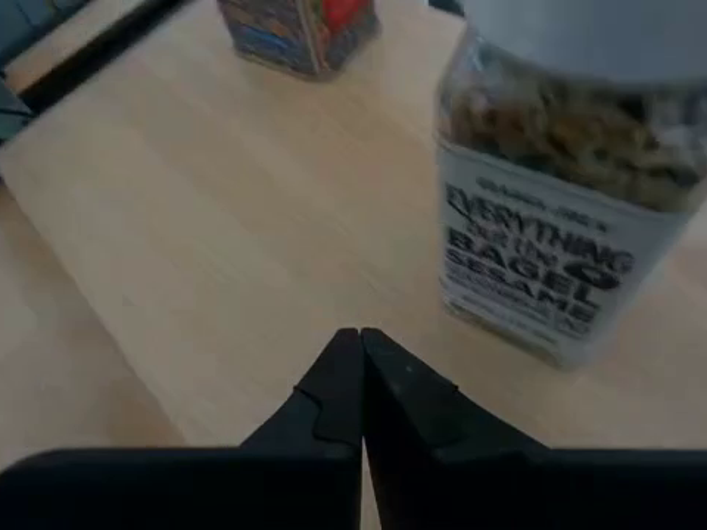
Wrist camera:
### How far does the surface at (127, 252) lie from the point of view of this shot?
183 millimeters

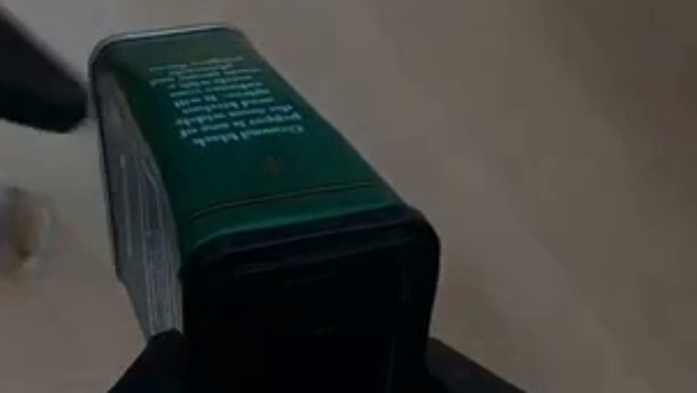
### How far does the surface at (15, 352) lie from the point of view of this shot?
300 millimeters

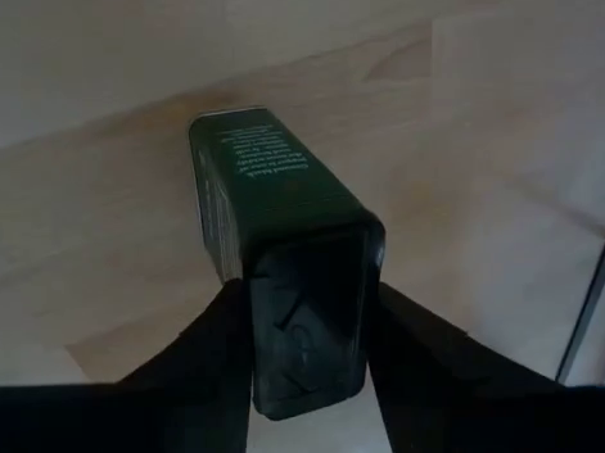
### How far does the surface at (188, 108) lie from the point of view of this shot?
138 millimeters

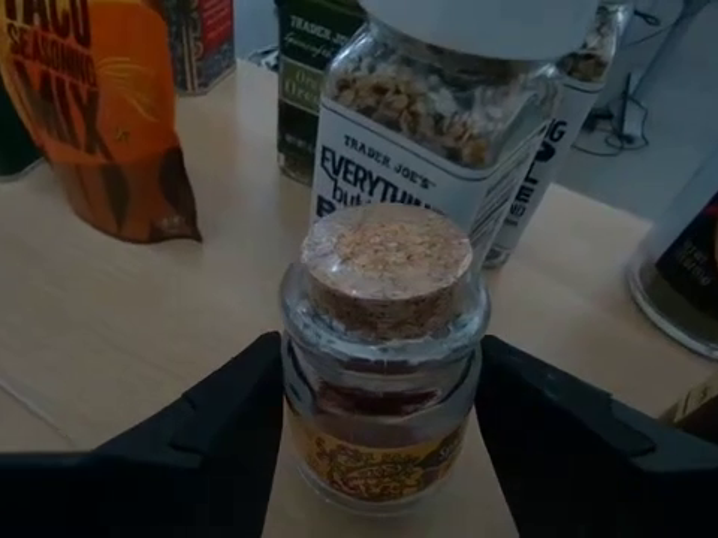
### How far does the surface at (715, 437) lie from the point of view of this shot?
106 millimeters

